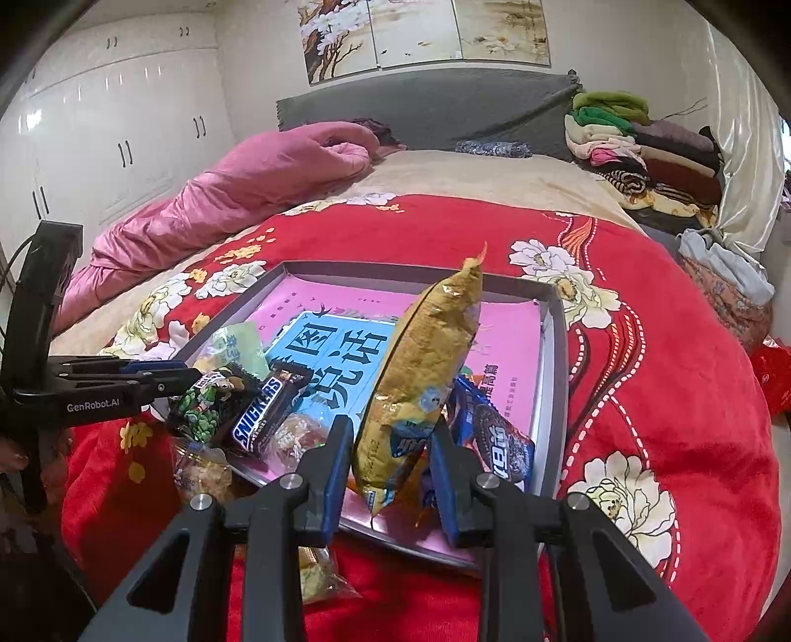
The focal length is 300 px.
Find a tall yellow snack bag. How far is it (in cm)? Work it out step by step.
Pixel: (429, 344)
Edges: (382, 364), (448, 393)
Size in pixels = sqrt((448 - 382)^2 + (393 - 364)^2) = 72 px
Real size: about 2.7 cm
Depth = focal length * real size / size in pixels = 300 * 2.7 / 72 = 11.2 cm
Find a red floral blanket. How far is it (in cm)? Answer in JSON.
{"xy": [638, 456], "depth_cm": 13.9}
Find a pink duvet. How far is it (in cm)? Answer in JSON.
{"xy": [270, 172], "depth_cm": 65.2}
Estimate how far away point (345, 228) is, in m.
0.477
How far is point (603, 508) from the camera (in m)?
0.125
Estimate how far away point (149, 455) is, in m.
0.175
